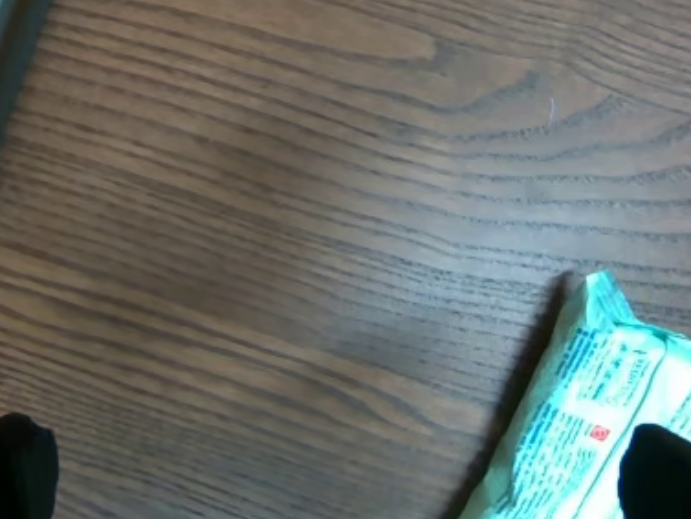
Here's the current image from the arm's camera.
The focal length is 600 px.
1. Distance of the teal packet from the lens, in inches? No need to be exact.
Roughly 7 inches.
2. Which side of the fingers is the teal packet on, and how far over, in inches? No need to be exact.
Right by 4 inches.
